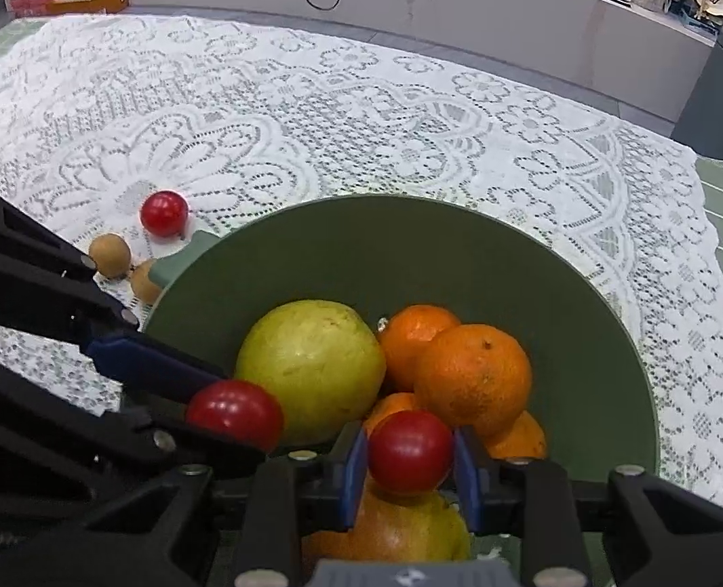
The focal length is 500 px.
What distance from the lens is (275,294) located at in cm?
23.3

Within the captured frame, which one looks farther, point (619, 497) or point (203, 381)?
point (203, 381)

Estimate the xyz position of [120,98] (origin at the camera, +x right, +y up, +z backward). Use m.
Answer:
(-0.241, 0.193, -0.437)

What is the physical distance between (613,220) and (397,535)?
0.309 m

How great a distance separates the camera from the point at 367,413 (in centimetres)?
21.3

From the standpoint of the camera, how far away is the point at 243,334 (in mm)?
229

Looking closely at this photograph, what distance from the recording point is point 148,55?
19.60 inches

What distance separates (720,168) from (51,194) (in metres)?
0.637

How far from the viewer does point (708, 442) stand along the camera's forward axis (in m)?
0.243

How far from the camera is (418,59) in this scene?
50.4 centimetres

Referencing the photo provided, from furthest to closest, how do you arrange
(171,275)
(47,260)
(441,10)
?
1. (441,10)
2. (171,275)
3. (47,260)

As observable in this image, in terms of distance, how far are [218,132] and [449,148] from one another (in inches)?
7.54

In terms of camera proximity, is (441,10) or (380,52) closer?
(380,52)

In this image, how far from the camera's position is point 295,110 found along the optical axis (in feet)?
1.392

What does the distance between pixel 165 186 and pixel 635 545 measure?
0.365 m

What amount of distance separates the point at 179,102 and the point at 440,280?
328mm

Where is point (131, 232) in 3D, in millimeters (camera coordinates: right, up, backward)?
(-158, 42, -322)

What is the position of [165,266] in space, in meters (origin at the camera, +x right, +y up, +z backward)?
(-0.081, 0.012, -0.198)

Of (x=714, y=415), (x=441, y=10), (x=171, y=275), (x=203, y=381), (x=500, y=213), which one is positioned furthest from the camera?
(x=441, y=10)

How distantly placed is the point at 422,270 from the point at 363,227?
3.6 cm

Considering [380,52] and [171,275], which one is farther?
[380,52]

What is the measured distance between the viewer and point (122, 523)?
0.247 feet

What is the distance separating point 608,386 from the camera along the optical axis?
0.192 meters
